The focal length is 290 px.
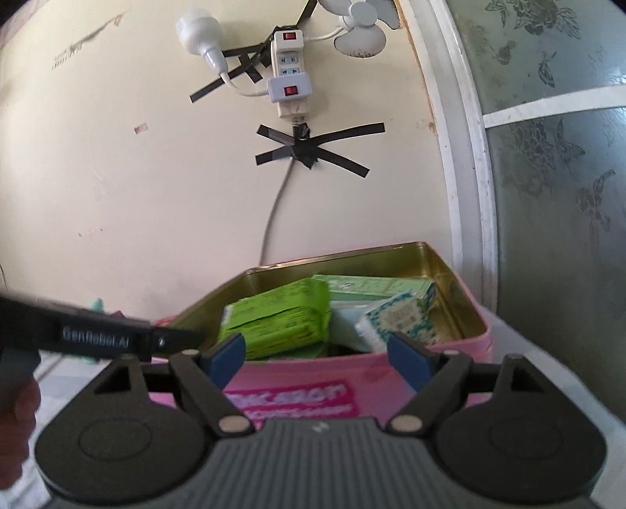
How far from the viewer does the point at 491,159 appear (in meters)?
0.40

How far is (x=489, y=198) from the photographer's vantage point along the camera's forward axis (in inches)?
16.81

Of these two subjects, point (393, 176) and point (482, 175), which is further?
point (393, 176)

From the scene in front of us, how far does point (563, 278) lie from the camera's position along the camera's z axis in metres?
0.29

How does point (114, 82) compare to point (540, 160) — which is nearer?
point (540, 160)

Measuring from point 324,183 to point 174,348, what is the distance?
40.9 cm

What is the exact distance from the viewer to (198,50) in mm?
362

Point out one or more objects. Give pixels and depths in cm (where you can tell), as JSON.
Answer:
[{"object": "white-and-teal tissue pack", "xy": [395, 317], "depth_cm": 22.8}, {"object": "bright green packet", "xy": [277, 317], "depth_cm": 25.9}, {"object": "taped cable", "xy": [270, 219]}, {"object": "power strip", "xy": [290, 74], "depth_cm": 38.2}, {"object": "long green carton", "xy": [375, 284], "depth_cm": 38.2}]

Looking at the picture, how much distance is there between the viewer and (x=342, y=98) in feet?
1.49

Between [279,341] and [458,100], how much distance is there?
0.48 metres

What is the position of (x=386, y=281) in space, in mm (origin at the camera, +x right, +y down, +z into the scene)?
(88, 15, 379)

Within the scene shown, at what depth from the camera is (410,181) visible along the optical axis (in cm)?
49.9

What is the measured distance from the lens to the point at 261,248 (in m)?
0.52

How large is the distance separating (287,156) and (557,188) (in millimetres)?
426

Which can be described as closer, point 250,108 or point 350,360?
point 350,360

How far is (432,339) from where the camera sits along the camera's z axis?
0.22 meters

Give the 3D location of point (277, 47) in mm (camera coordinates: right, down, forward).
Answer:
(-68, -353, 362)

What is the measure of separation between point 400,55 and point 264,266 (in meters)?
0.48
